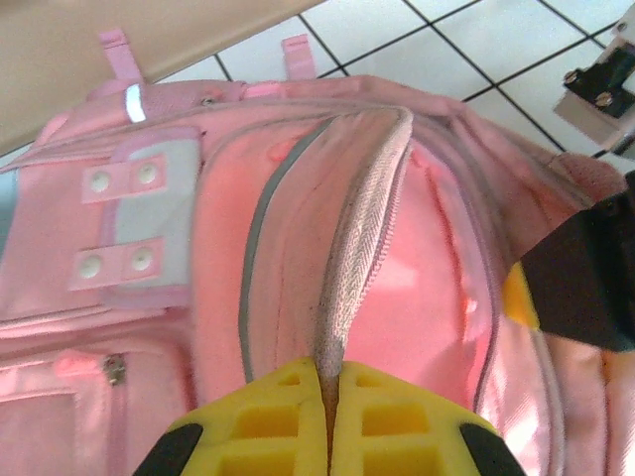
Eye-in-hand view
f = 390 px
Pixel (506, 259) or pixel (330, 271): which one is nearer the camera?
Closer: pixel (330, 271)

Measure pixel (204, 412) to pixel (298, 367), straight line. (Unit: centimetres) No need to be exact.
Approximately 2 centimetres.

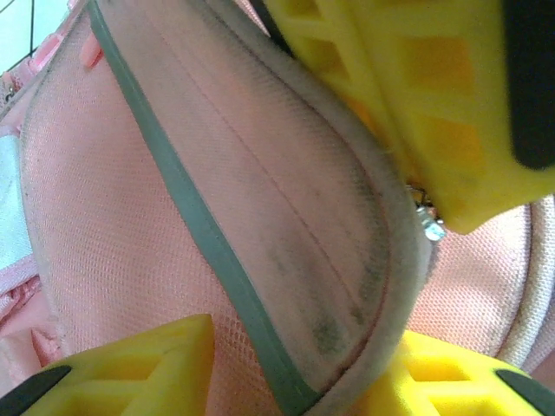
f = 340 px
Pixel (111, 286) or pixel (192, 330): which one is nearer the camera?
Closer: pixel (192, 330)

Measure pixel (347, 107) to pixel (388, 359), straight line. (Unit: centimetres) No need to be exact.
Approximately 5 centimetres.

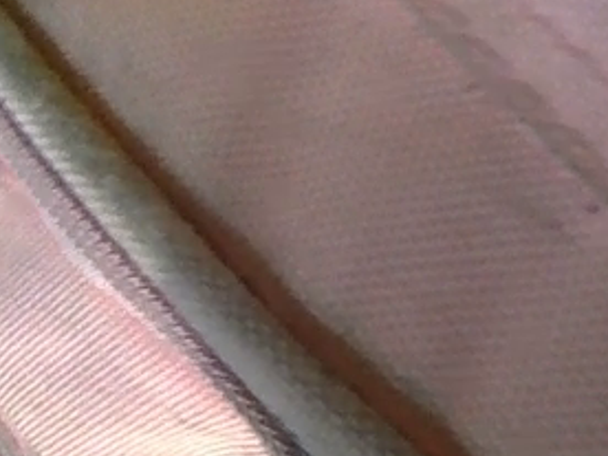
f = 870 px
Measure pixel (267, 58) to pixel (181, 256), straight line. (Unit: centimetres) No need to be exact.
Approximately 2 centimetres.

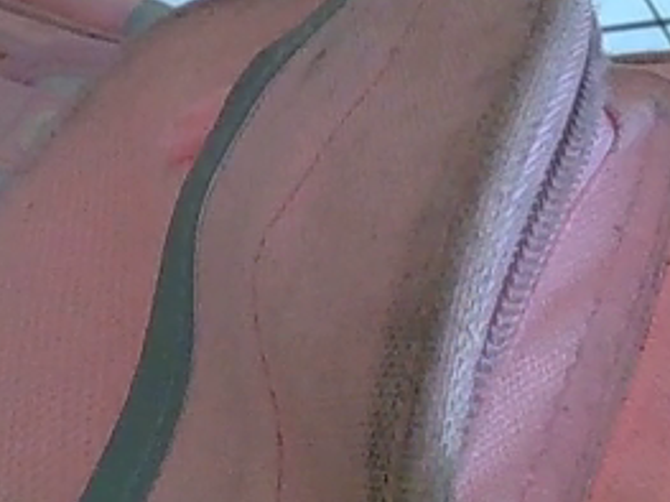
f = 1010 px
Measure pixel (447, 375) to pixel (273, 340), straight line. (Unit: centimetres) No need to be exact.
Approximately 5 centimetres.

